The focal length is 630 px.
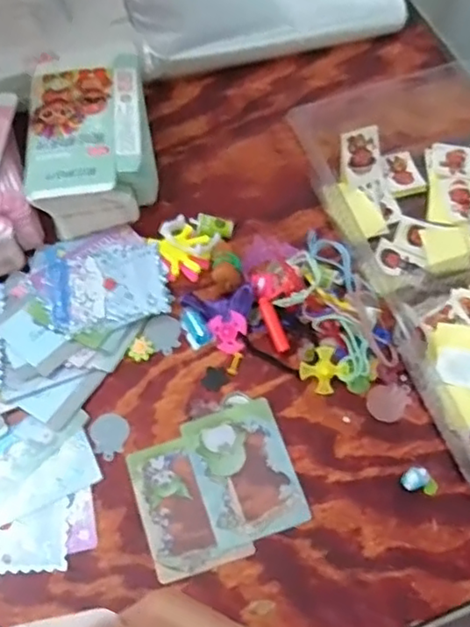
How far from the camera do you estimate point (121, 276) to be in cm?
47.1

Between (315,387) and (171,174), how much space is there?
0.727 ft

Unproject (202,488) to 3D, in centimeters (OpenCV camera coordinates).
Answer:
(-2.1, 11.5, 40.4)

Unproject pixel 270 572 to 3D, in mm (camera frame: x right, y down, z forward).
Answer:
(22, 162, 382)

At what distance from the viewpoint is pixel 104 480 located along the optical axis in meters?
0.41

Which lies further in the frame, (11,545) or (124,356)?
(124,356)

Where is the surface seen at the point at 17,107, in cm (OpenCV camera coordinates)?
(-17.5, -16.5, 51.3)

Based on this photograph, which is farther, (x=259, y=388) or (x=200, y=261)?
(x=200, y=261)

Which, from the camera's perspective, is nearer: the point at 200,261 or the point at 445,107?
the point at 200,261

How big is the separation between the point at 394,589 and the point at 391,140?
36.2 cm

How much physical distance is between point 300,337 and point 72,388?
16.6cm

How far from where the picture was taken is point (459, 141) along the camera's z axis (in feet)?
1.79

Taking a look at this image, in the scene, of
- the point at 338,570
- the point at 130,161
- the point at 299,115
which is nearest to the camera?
the point at 338,570

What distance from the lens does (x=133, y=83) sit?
19.87 inches

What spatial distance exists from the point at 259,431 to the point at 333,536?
0.273 ft

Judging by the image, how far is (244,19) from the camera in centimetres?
61.1

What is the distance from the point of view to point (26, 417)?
1.399 feet

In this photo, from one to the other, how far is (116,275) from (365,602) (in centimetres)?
28.3

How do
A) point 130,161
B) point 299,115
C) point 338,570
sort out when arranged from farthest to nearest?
point 299,115 > point 130,161 > point 338,570

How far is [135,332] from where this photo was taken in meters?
0.46

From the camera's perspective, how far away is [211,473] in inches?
16.11

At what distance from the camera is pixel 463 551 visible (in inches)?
15.40

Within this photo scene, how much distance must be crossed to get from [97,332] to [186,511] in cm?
14.3
